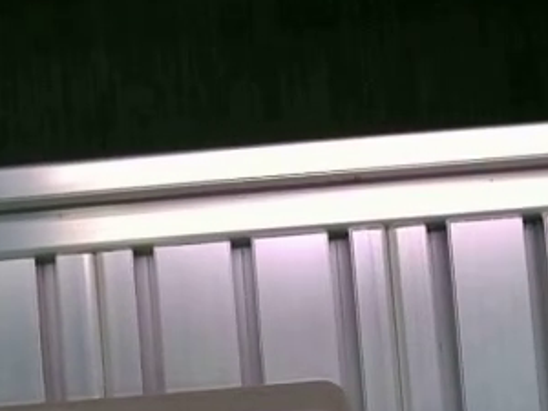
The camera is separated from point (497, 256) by 29 cm.
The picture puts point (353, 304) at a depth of 29 cm.
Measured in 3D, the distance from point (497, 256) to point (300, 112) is 82 cm.
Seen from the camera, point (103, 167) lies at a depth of 29 cm.
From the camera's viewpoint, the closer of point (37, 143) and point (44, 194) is point (44, 194).
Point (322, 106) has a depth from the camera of 110 cm.
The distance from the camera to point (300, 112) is 110 cm.
